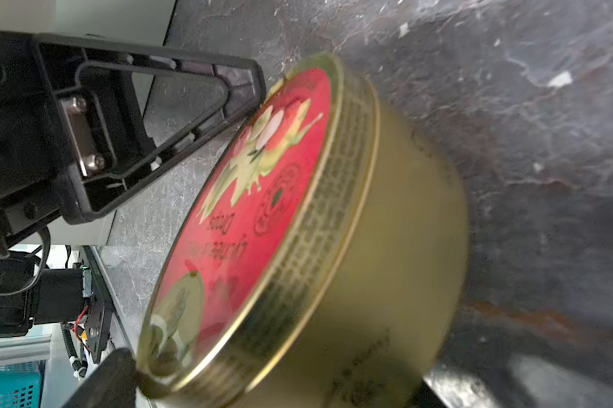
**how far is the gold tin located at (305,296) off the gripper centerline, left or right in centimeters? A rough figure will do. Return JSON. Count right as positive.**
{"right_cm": 1}

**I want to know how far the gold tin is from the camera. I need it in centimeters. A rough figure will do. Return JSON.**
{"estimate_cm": 6}

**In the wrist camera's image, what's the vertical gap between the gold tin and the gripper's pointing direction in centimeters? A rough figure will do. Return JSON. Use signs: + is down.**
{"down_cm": -4}

